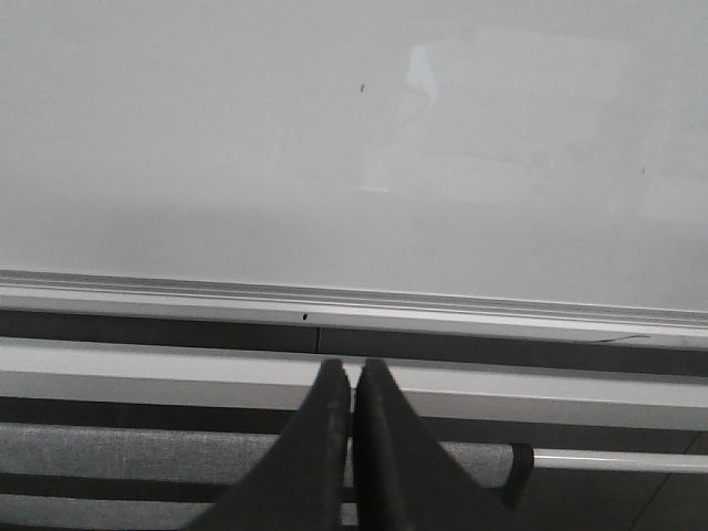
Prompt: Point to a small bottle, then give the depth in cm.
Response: No small bottle in view, so I can't say.

Prompt: depth from camera for the whiteboard at [332, 144]
A rough figure will do. Tell me briefly.
Response: The whiteboard at [332, 144] sits about 23 cm away.

